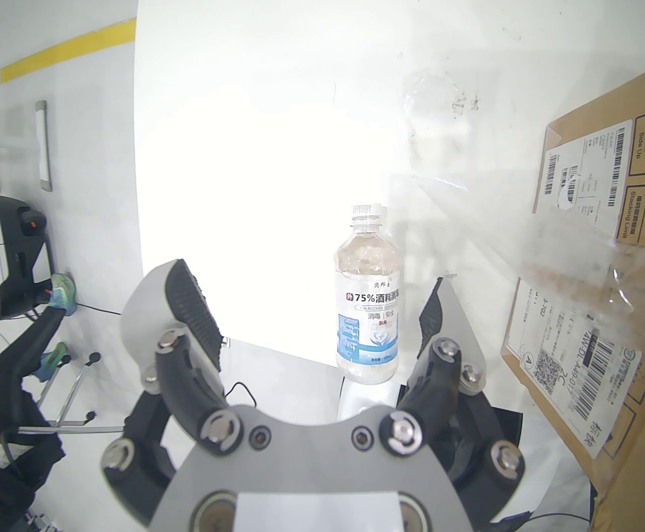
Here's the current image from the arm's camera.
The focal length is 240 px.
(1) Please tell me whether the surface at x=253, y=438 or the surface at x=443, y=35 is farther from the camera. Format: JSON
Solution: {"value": "surface at x=443, y=35"}
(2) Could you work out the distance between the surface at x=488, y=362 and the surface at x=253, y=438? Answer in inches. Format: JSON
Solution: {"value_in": 11.8}
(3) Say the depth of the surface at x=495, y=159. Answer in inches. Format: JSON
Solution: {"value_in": 8.6}
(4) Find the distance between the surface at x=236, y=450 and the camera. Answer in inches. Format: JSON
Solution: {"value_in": 2.2}
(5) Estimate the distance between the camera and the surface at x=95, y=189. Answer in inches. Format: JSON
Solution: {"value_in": 45.9}
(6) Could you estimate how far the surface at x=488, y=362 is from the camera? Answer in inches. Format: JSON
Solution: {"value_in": 10.3}
